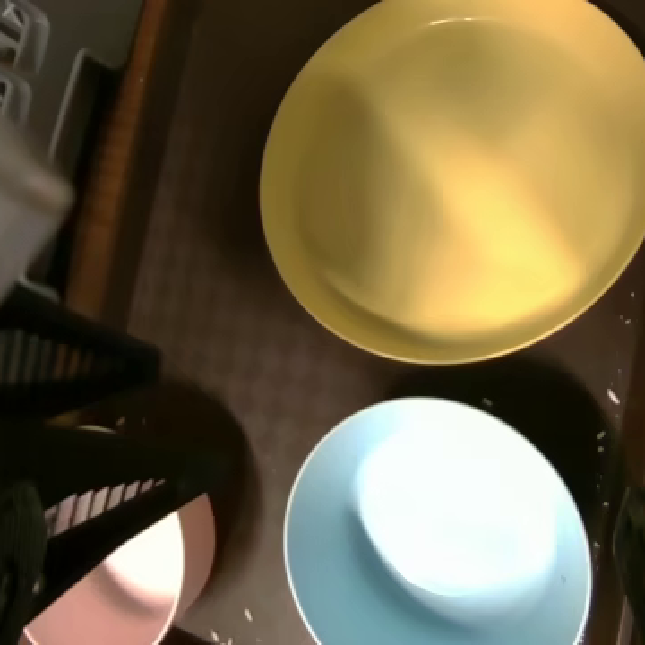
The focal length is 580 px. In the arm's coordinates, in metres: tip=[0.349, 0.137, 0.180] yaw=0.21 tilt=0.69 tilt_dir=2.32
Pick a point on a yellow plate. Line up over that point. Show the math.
Yellow plate: pixel (464, 171)
Going straight down, the gripper lands at: (481, 456)
Error right in the picture ~ -0.004 m
Error up in the picture ~ 0.135 m
Picture right, in the arm's axes = (cos(yaw), sin(yaw)) = (cos(0.21), sin(0.21)) = (0.978, 0.208)
Picture up, in the arm's axes = (-sin(yaw), cos(yaw)) = (-0.208, 0.978)
Move = error right * picture right + error up * picture up = -0.004 * (0.978, 0.208) + 0.135 * (-0.208, 0.978) = (-0.032, 0.131) m
Goal = tip + move = (0.349, 0.137) + (-0.032, 0.131) = (0.317, 0.268) m
Length of the move = sqrt((-0.032)**2 + 0.131**2) = 0.135 m
Lined up before the move (within 0.02 m)? 0.135 >= 0.02, so no
